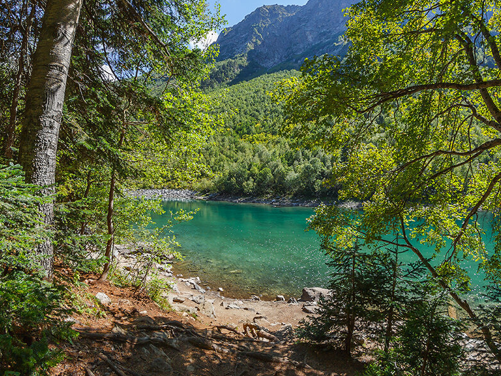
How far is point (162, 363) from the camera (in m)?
3.78
